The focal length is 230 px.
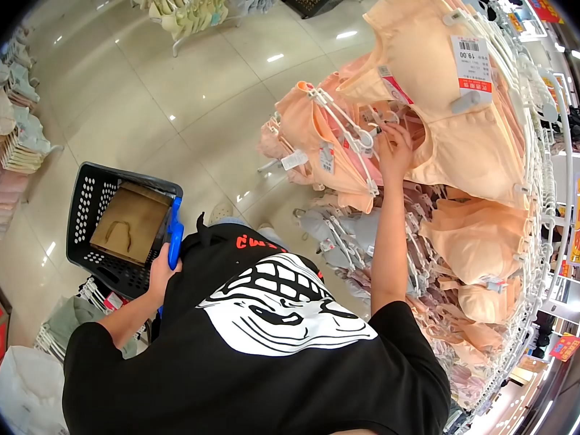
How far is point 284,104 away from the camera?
0.495 metres

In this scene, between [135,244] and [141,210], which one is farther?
[141,210]

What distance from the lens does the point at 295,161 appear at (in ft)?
2.081

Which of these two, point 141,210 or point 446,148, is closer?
point 446,148

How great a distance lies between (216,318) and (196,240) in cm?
25.7

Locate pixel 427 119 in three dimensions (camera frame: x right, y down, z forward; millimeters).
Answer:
(209, -155, 273)

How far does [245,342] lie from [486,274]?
0.449 m

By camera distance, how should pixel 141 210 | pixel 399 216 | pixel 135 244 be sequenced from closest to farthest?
1. pixel 399 216
2. pixel 135 244
3. pixel 141 210

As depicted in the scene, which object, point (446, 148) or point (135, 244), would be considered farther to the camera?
point (135, 244)

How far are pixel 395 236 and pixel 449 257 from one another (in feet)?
0.593

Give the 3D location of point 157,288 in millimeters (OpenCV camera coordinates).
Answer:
(-235, 122, 333)

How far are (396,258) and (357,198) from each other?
0.696 ft

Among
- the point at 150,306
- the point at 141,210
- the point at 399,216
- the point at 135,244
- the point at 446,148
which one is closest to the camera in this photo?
the point at 446,148

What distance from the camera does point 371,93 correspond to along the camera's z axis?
31.7 centimetres

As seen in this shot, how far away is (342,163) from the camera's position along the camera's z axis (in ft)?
1.654

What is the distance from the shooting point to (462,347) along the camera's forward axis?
0.422 m

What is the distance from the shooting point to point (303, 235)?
1.467 meters

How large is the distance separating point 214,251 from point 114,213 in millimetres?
833

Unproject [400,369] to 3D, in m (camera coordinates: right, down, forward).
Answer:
(0.119, 0.159, 0.176)

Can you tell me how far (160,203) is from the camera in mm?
933

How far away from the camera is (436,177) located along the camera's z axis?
352 mm

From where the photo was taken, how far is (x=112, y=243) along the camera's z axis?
70.7 centimetres

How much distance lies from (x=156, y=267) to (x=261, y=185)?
1076mm
